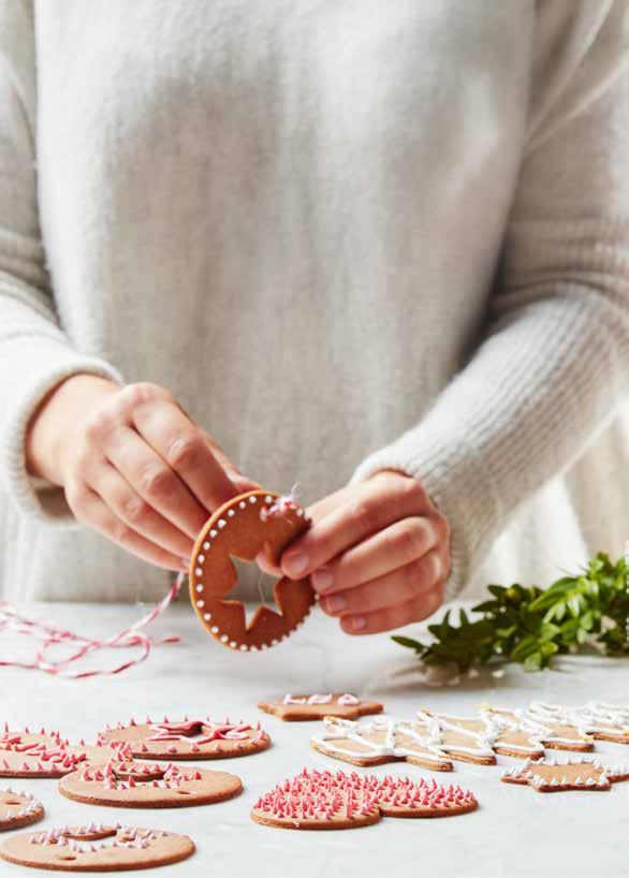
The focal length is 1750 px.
Give me a length estimate for the gingerbread cookie at column 354, row 801.
approximately 88 mm
How far from the camera would you say the tree-shaped cookie at column 379, row 743 is?
approximately 773 mm
